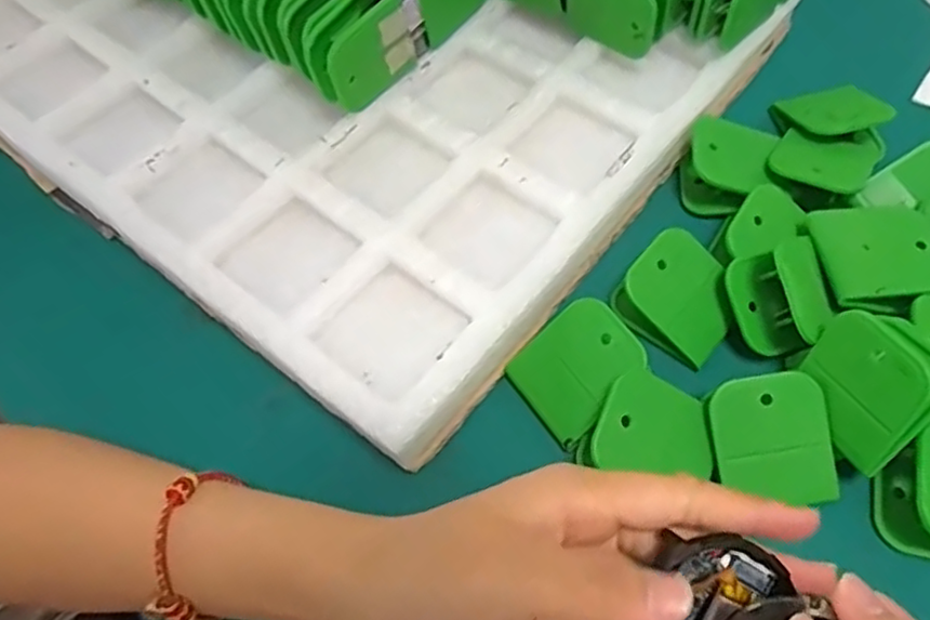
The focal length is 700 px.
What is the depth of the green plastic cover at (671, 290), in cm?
32.9
